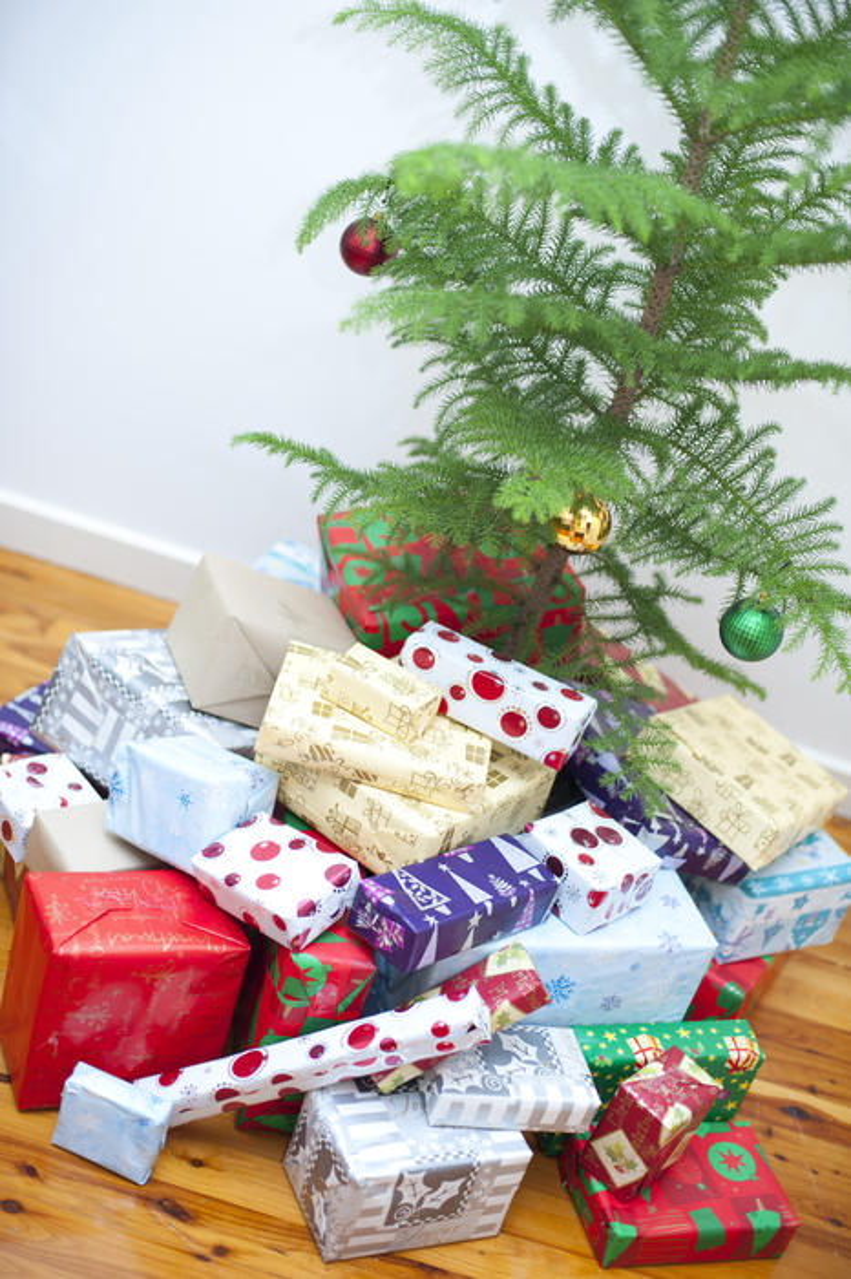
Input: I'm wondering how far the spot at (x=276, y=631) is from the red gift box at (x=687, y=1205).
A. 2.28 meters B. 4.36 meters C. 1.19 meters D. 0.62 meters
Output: D
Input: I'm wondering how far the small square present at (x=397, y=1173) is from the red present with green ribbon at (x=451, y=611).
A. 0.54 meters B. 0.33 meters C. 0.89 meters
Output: A
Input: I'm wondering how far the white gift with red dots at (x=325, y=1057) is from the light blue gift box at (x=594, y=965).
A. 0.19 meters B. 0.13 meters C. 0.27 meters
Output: C
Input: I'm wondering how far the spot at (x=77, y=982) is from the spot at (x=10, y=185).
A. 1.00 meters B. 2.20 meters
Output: A
